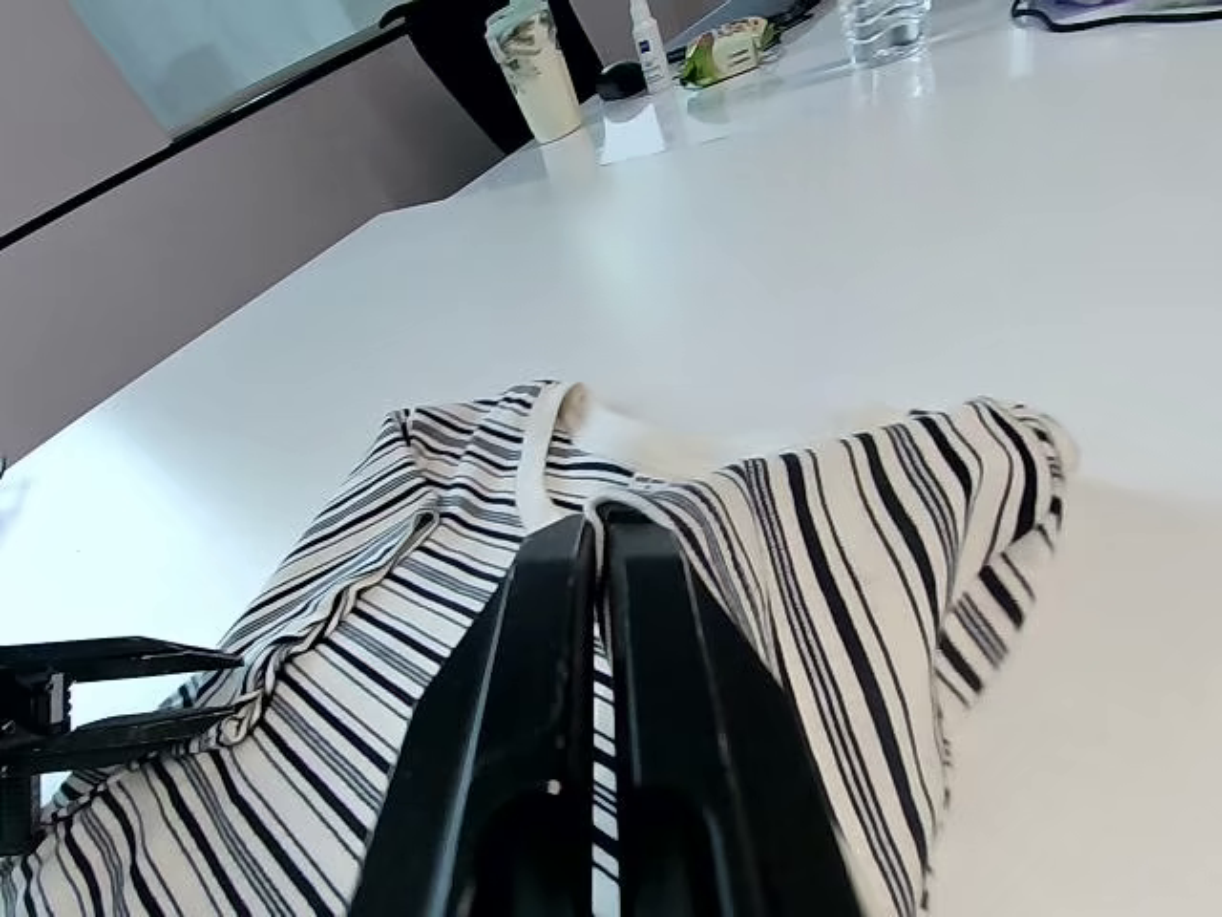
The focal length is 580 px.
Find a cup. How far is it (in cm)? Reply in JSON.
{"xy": [520, 33], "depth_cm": 69.6}
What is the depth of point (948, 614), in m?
0.145
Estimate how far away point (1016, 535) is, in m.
0.152
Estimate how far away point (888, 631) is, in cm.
14.1
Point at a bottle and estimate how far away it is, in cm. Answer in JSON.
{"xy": [659, 65], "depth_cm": 70.4}
